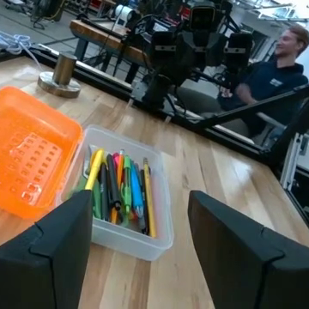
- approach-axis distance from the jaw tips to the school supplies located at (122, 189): 235mm
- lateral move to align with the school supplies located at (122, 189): left 7mm
